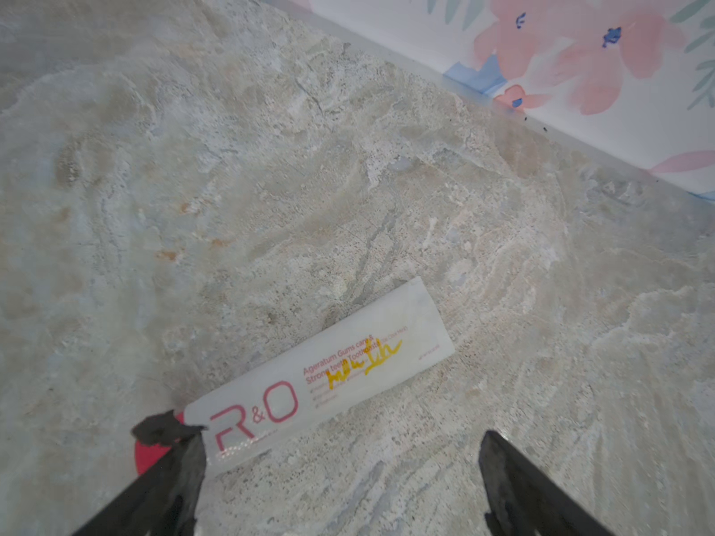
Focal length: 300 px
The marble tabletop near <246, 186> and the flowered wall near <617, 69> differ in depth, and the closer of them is the marble tabletop.
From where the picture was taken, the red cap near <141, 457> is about 112 millimeters away.
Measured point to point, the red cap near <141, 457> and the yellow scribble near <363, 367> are 98 millimeters apart.
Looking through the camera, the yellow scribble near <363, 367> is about 154 millimeters away.
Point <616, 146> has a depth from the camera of 294 millimeters.
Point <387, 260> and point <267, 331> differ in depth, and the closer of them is point <267, 331>.
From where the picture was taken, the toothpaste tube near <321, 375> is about 143 millimeters away.
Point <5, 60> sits 164 millimeters from the camera.
